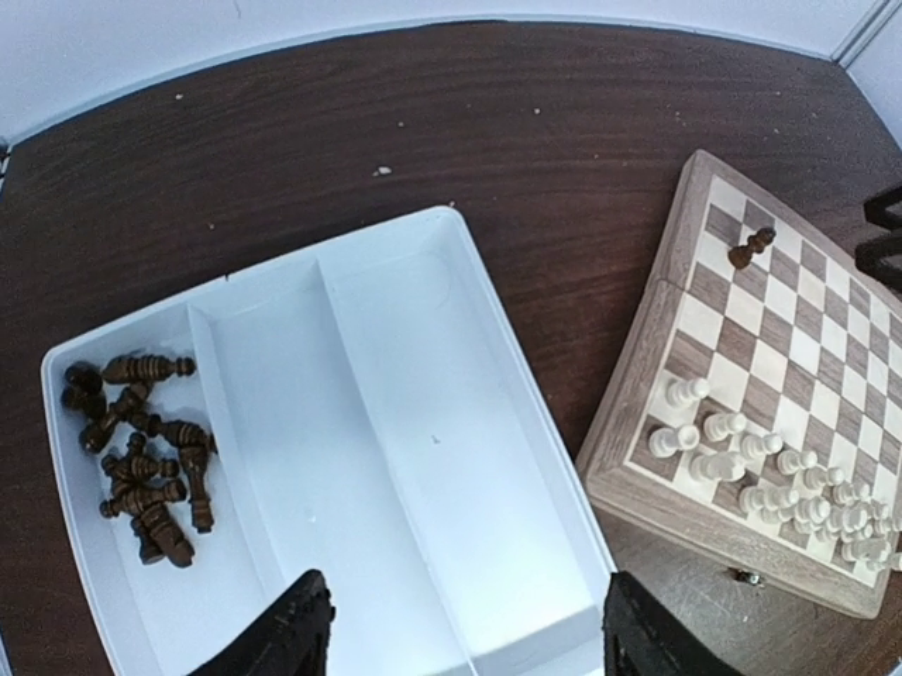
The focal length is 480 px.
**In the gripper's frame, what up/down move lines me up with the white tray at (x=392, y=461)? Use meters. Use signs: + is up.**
-0.07

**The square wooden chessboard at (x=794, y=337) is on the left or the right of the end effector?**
right

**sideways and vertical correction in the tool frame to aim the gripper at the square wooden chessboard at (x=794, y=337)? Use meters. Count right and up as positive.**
[0.23, -0.02]

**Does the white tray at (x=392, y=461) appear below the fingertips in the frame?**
no

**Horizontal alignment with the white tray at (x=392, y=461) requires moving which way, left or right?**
left

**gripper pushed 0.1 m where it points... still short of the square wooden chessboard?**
yes

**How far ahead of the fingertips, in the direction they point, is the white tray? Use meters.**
0.14

